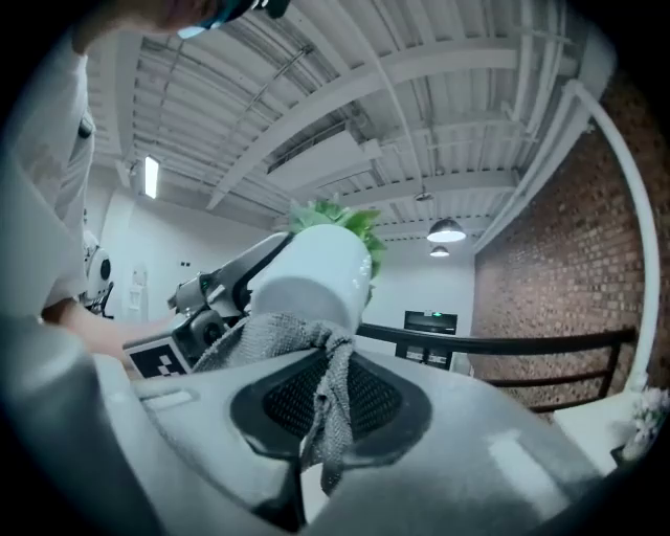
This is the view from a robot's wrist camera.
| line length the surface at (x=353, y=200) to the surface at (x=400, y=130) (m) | 1.7 |
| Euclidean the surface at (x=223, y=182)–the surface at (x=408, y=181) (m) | 3.4 |
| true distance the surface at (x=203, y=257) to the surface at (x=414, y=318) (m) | 7.1 |
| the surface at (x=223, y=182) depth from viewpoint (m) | 2.4 |
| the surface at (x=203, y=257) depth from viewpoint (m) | 3.2 |
